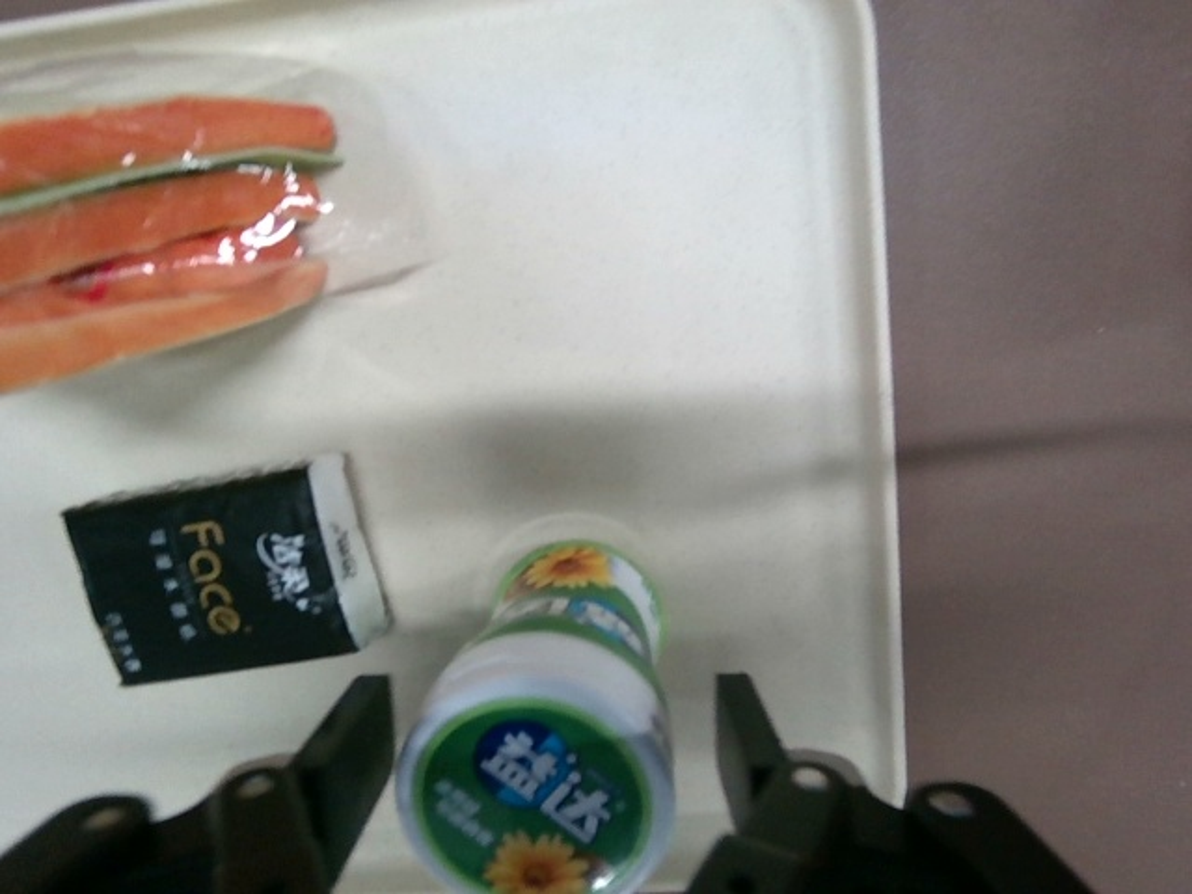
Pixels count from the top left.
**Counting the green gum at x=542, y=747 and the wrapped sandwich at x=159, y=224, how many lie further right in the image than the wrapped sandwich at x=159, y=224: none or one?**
one

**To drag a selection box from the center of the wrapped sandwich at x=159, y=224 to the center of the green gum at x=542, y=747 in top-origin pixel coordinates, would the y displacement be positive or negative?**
positive

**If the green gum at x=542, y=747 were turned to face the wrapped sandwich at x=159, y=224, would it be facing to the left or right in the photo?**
left

